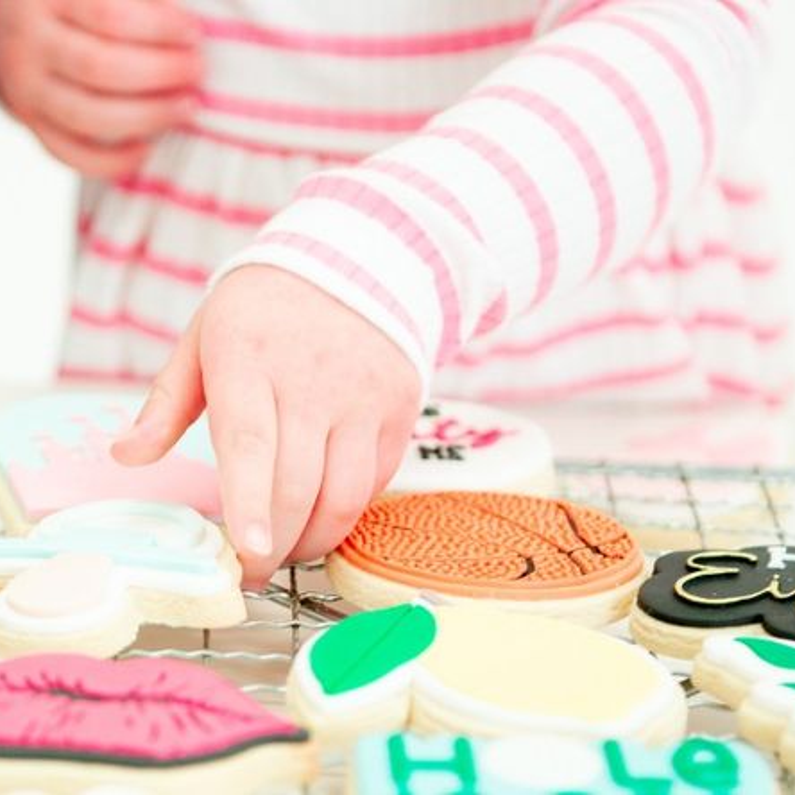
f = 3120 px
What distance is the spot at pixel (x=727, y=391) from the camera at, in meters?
About 0.92 meters.

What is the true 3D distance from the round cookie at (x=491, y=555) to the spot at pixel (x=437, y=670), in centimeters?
Just about 7 centimeters.

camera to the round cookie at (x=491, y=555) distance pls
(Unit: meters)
About 0.71 meters from the camera.

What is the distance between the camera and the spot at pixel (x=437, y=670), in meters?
It's about 0.64 meters away.

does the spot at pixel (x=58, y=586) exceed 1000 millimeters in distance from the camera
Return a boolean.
false

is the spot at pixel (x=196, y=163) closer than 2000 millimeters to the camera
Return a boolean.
true

